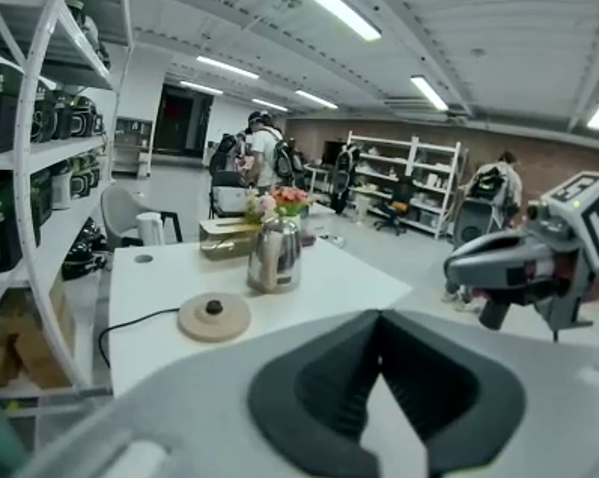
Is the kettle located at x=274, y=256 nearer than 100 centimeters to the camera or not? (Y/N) Y
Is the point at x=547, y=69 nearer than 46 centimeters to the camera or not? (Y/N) N
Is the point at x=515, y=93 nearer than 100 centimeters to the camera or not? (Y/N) N
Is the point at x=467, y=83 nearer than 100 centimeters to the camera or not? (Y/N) N
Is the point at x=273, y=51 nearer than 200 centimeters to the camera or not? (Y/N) N
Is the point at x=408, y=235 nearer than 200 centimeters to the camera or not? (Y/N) N
